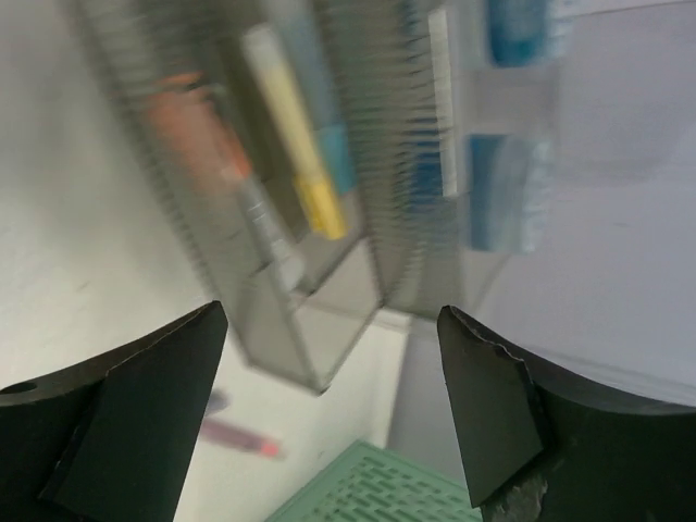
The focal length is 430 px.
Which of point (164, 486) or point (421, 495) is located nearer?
point (164, 486)

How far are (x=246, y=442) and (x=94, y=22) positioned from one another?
28.6cm

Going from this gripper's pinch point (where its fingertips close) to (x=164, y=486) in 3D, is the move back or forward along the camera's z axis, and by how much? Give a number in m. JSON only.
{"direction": "back", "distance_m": 0.047}

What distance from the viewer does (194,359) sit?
121mm

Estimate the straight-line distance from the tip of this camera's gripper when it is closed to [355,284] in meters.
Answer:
0.120

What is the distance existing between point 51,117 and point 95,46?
3.9 cm

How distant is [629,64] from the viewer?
1.553 ft

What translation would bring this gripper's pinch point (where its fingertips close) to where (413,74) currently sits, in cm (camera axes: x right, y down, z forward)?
(3.3, -9.6, 2.5)

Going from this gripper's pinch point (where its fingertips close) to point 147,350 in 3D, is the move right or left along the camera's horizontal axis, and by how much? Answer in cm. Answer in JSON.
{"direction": "left", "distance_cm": 4.1}

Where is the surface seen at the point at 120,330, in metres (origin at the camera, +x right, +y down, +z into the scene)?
(-0.123, 0.034, 0.228)

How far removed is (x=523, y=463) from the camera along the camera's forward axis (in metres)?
0.078

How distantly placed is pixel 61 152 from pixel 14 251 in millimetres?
48

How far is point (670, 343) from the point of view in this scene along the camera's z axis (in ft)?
1.434

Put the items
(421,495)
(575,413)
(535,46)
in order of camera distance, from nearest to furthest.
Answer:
1. (575,413)
2. (535,46)
3. (421,495)

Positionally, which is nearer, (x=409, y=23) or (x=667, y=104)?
(x=409, y=23)

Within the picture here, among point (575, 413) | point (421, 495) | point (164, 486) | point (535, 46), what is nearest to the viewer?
point (575, 413)

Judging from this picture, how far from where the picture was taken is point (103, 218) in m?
0.210

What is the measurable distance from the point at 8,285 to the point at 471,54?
0.242 m

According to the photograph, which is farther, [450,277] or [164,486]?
[450,277]

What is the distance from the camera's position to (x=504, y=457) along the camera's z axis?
0.088 meters

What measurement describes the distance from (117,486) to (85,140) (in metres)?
0.172

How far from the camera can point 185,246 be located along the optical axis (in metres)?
0.253

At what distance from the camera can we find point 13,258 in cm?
18.2

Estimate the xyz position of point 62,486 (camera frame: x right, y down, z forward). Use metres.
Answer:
(-0.046, 0.035, 0.067)

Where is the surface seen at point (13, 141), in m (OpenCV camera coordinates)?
(-0.139, -0.052, 0.174)

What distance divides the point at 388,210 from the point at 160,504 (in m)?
0.162

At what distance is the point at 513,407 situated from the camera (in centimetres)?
8.2
